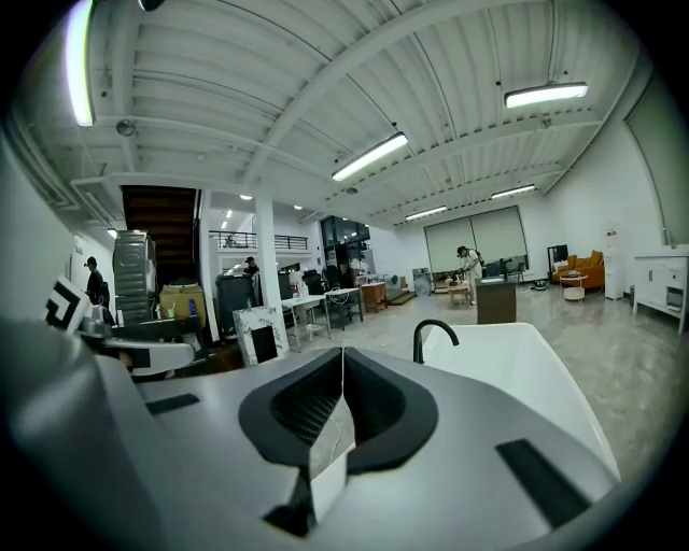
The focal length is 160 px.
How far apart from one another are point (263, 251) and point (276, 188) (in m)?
1.240

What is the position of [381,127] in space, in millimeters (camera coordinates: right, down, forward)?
(460, -1893, 1670)

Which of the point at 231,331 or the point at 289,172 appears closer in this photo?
the point at 231,331

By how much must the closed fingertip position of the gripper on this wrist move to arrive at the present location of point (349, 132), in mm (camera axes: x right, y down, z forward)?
(50, -1890, 1633)

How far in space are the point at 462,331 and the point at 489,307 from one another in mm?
1014

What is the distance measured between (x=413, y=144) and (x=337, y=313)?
3.488m

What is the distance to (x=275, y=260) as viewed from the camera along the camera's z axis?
246.9 centimetres

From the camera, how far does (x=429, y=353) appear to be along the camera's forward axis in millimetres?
842

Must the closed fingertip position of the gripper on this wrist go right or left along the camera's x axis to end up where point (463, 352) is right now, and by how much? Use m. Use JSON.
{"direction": "right", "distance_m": 0.678}

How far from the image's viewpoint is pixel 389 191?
3.526 metres

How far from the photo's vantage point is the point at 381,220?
5.119m

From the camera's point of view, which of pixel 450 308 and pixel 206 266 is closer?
pixel 206 266

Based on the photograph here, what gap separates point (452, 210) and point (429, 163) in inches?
115.14

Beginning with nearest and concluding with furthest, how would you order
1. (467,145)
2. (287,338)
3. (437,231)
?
(467,145) < (287,338) < (437,231)

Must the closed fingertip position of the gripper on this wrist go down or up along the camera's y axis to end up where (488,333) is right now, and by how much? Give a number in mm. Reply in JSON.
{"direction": "down", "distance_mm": 348}

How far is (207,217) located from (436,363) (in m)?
3.283

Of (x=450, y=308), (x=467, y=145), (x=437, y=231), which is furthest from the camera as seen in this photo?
(x=437, y=231)

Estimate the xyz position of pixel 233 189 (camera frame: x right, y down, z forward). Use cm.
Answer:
(-179.8, -133.9, 213.3)

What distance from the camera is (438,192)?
3.657 meters

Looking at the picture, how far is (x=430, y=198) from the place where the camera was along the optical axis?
3885 mm

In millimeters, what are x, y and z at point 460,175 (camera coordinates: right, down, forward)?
(2519, -2164, 2857)

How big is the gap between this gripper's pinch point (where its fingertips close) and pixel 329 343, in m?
2.687

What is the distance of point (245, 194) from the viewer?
7.663ft

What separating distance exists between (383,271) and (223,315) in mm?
4683

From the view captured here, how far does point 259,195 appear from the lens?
7.872ft

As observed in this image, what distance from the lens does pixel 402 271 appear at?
17.178 feet
